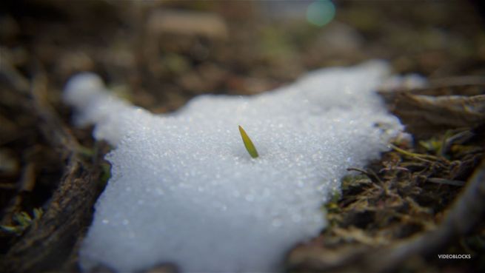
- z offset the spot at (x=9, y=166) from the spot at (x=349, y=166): 4.2 centimetres
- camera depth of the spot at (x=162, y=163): 18.6 centimetres
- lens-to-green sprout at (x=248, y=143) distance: 18.7 centimetres
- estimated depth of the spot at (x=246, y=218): 16.5 centimetres
